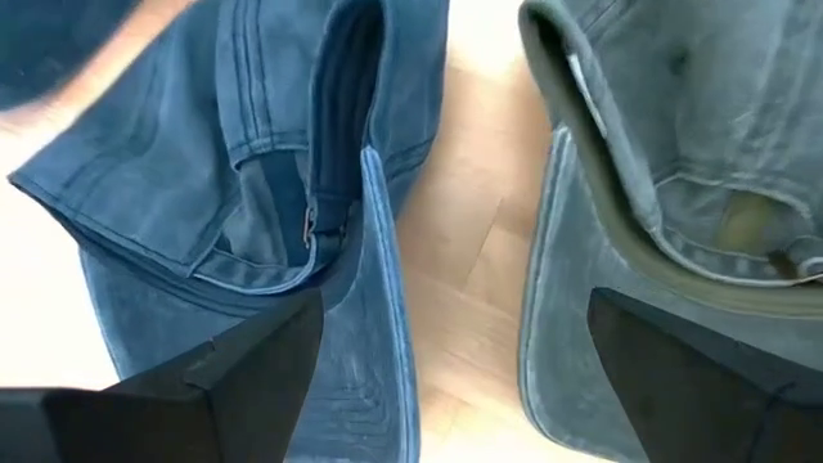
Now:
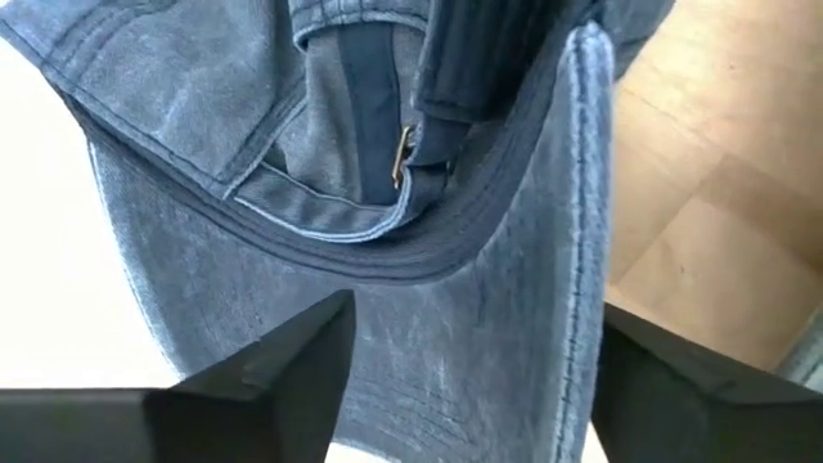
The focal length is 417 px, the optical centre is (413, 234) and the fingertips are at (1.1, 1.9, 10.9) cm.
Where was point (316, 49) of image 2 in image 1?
[247, 169]
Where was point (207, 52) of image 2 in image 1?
[171, 180]
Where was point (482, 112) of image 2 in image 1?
[355, 194]
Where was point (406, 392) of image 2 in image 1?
[336, 396]
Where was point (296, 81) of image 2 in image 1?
[234, 192]
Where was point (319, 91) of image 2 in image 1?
[251, 196]
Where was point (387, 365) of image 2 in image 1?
[321, 382]
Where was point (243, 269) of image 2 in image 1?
[201, 329]
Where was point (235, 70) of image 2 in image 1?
[191, 189]
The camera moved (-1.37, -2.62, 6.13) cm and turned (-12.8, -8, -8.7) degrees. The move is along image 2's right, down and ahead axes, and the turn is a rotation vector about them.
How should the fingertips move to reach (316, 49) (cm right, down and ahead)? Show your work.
Same point in image 1: (247, 169)
Lens distortion: small
Corrected for the turn = (247, 169) rotated by (12.8, 8, 8.7) degrees = (322, 53)
Shift in x = 322 - 316 = 6 px, too small to triangulate
Depth ≈ 12.9 cm
Right of the camera = (x - centre x) * depth / focal length = (316 - 413) * 12.9 / 417 = -3.0 cm
Down from the camera = (y - centre y) * depth / focal length = (49 - 234) * 12.9 / 417 = -5.7 cm
From the fingertips = (right, down, depth) - fingertips = (-3.0, -5.7, 12.9) - (1.1, 1.9, 10.9) = (-4.1, -7.6, 2.0) cm
Would closing now pinch that exact spot? no
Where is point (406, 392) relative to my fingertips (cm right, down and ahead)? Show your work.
Same point in image 1: (336, 396)
Lens distortion: small
Corrected for the turn = (336, 396) rotated by (12.8, 8, 8.7) degrees = (383, 286)
Shift in y = 286 - 392 = -106 px
Pixels from centre = 286 - 234 = 52 px
Depth = (focal length * move down - pixels from centre * move ahead) / shift = (417 * (-2.62) - 52 * 6.13) / (-106) = (-1092.54 - 318.76) / (-106) = -1411.3 / (-106) = 13.3 cm
Right of the camera = (x - centre x) * depth / focal length = (406 - 413) * 13.3 / 417 = -0.2 cm
Down from the camera = (y - centre y) * depth / focal length = (392 - 234) * 13.3 / 417 = 5.0 cm
From the fingertips = (right, down, depth) - fingertips = (-0.2, 5.0, 13.3) - (1.1, 1.9, 10.9) = (-1.3, 3.1, 2.4) cm
Would closing now pinch that exact spot? no
